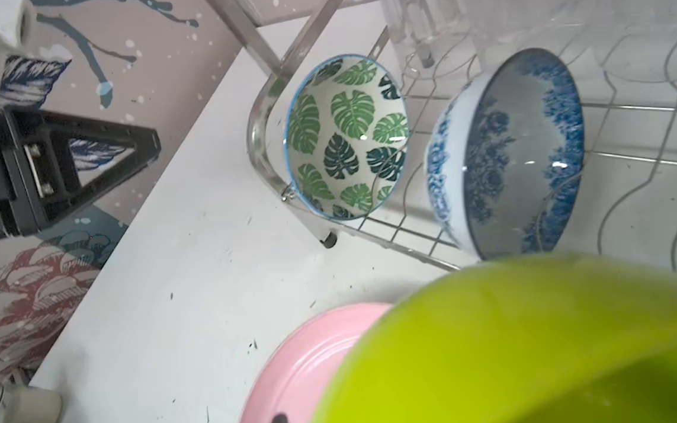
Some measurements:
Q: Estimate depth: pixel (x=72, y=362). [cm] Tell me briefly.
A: 54.3 centimeters or so.
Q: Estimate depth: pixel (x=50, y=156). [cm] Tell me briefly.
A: 21.5 centimeters or so.
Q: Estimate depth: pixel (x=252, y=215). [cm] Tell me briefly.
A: 49.9 centimeters or so.
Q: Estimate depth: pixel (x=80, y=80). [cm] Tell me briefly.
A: 62.4 centimeters or so.
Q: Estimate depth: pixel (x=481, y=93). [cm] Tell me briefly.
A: 20.8 centimeters or so.
